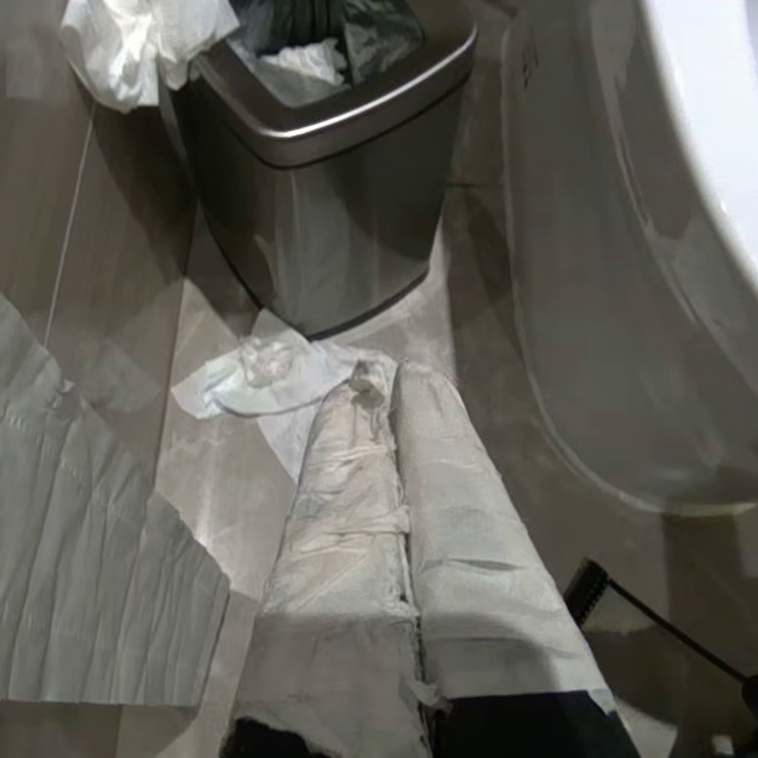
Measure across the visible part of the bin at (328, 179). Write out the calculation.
Real size ≈ 21.5 cm
Endpoints: (201, 205), (453, 155)
Size in pixels = √((453 - 201)² + (205 - 155)²) = 257 px
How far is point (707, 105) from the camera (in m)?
0.347
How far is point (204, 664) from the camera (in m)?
0.604
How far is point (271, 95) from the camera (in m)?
0.519
